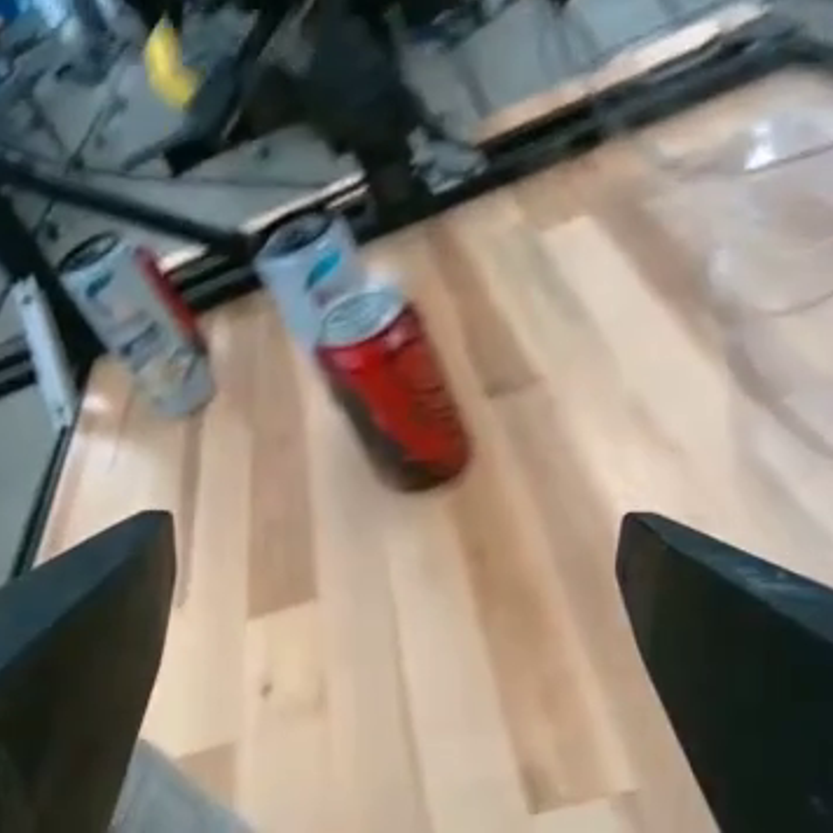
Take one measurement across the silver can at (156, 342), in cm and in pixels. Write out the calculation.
Real size ≈ 16.1 cm
Edge pixels: (87, 239), (199, 406)
Size in the image = √((199 - 87)² + (406 - 239)²) = 201 px
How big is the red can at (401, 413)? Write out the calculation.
Real size ≈ 12.3 cm
Edge pixels: (350, 295), (433, 484)
Size in the image = √((433 - 350)² + (484 - 295)²) = 206 px
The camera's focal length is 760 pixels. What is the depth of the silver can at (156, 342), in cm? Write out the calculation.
Distance = focal length · real size / size in the image = 760 · 16.1 / 201 = 60.9 cm
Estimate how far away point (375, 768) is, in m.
0.356
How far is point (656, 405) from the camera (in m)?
0.448
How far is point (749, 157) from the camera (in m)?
0.596
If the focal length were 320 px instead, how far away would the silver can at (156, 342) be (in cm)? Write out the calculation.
Distance = focal length · real size / size in the image = 320 · 16.1 / 201 = 25.6 cm
